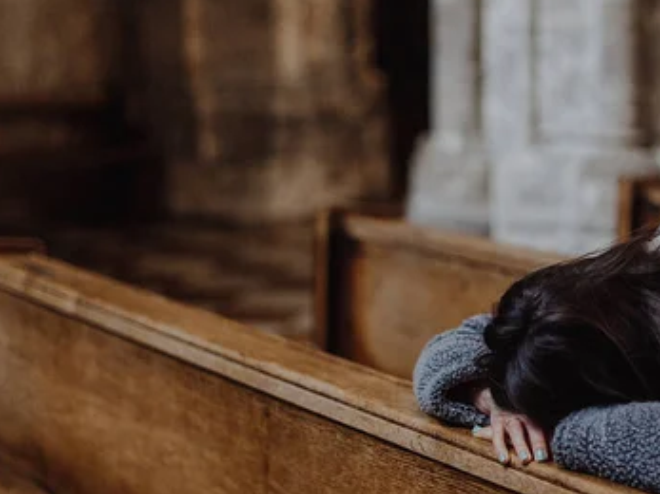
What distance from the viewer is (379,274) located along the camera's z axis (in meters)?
3.47

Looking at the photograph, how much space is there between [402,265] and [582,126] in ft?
5.59

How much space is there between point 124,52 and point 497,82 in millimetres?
3403

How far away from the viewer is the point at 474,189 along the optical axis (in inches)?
203

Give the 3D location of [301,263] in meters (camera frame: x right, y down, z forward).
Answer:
(-0.12, 0.07, 6.45)

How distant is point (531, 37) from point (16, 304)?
256 centimetres

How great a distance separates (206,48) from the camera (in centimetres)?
786

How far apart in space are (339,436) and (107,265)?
464 centimetres

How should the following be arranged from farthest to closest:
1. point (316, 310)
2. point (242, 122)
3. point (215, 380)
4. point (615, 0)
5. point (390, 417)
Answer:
point (242, 122), point (615, 0), point (316, 310), point (215, 380), point (390, 417)

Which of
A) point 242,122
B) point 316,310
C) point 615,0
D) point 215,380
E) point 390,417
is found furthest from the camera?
point 242,122

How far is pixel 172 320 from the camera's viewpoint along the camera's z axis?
91.1 inches

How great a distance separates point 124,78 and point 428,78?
190 cm

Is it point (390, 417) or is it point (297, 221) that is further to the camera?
point (297, 221)

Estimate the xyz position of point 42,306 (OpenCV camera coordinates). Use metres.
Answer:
(-0.51, 0.11, 2.75)

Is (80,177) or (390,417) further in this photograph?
(80,177)

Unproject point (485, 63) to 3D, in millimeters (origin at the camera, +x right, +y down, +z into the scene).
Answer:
(529, -623, 5136)

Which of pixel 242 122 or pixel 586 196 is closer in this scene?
pixel 586 196

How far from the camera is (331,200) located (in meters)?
7.89

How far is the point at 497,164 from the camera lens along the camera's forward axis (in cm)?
504

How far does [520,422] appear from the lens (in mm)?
1531

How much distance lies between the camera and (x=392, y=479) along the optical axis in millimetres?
1738

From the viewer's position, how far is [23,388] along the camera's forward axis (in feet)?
9.32

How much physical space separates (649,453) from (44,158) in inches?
250
